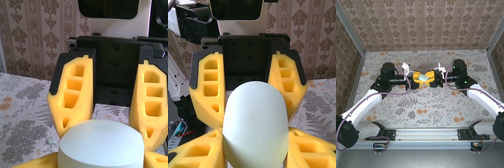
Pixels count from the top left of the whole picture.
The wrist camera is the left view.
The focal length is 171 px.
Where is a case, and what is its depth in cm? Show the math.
Position in the image: (100, 145)
Endpoints: (57, 160), (143, 160)
Size in pixels = 143 - 57 = 86 px
Physical size ≈ 3.7 cm
Distance = focal length · physical size / size in pixels = 171 · 3.7 / 86 = 7.4 cm
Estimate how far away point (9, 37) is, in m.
0.728
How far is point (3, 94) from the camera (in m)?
0.629
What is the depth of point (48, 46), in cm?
72.6
